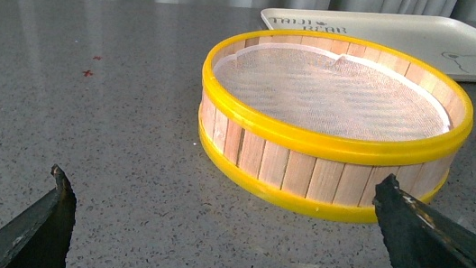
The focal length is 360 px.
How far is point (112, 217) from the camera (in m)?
0.25
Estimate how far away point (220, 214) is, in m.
0.26
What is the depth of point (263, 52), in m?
0.40
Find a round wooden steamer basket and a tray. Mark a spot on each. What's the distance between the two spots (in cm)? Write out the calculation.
Round wooden steamer basket: pixel (323, 176), depth ≈ 24.0 cm
Tray: pixel (443, 41), depth ≈ 62.6 cm
Offset across the image ≈ 39.8 cm
Depth offset = 62.6 − 24.0 = 38.6 cm
Total distance = √(offset across the image² + depth offset²) = √(39.8² + 38.6²) = 55.4 cm
